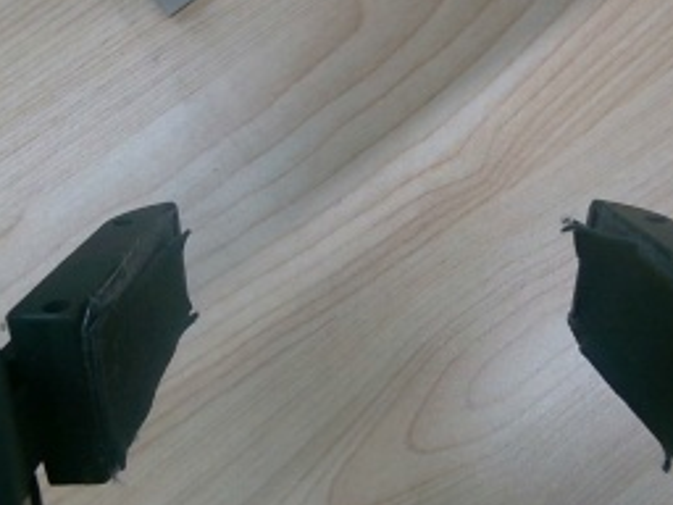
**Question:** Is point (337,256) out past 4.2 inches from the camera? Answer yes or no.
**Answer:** Yes

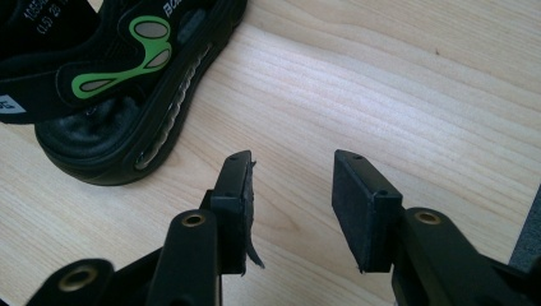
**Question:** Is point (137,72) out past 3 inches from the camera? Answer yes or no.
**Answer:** Yes

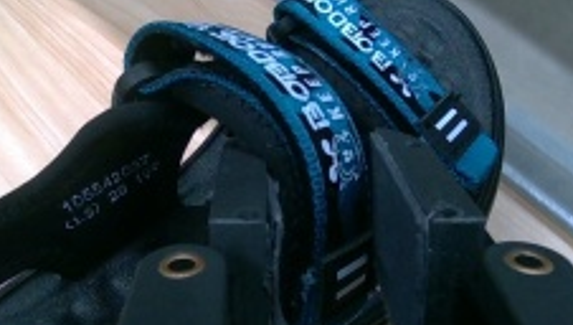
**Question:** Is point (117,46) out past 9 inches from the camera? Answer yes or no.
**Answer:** Yes

